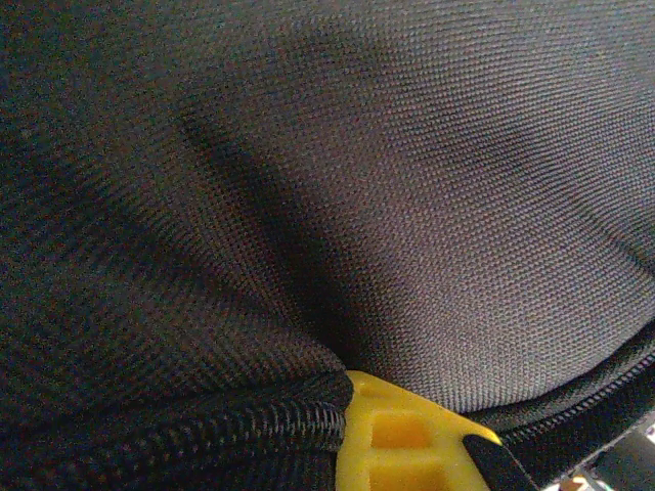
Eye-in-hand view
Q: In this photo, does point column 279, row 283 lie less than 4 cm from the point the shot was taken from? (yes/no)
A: No
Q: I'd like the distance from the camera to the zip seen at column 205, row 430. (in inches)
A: 2.1 in
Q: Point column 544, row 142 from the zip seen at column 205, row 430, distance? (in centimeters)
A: 9.6 cm
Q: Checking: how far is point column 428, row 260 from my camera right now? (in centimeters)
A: 9.2 cm
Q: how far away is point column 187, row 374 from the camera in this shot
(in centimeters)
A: 6.4 cm
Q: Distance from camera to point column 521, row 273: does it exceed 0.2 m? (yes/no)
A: No
